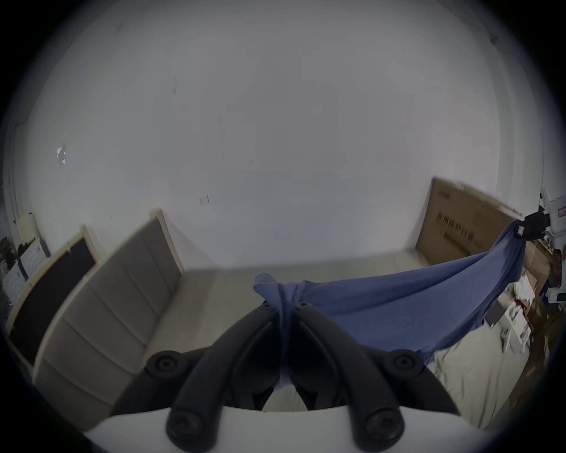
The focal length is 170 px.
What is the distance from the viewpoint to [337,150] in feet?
2.114

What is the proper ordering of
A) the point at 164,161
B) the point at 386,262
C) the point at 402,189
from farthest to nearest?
the point at 386,262 > the point at 402,189 > the point at 164,161

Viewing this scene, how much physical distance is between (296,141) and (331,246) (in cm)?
54.8

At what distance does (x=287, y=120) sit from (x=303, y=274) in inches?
27.42

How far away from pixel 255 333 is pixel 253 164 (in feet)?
2.203

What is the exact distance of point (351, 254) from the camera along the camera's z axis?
89.4 cm

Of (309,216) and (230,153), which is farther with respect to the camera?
(309,216)

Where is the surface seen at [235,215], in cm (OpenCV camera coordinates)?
(-21.7, -5.3, 75.0)

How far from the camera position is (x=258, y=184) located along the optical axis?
2.276 ft

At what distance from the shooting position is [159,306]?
563 millimetres

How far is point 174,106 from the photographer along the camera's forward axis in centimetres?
49.7

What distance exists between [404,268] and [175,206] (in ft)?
4.060

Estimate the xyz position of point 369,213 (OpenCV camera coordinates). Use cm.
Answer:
(44.1, -7.0, 78.7)

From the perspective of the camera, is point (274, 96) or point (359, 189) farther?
point (359, 189)

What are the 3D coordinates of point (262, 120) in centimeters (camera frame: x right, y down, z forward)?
(-8.3, -42.4, 57.4)

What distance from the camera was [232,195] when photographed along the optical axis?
0.707m

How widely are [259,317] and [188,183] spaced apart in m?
0.755

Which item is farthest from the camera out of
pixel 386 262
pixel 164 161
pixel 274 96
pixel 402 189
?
pixel 386 262

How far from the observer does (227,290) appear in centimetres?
71.9

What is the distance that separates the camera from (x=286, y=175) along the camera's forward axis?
68.3 cm

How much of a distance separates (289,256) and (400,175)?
72.7 centimetres

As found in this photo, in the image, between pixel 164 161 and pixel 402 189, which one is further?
pixel 402 189

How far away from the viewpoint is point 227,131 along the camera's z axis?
0.582 metres
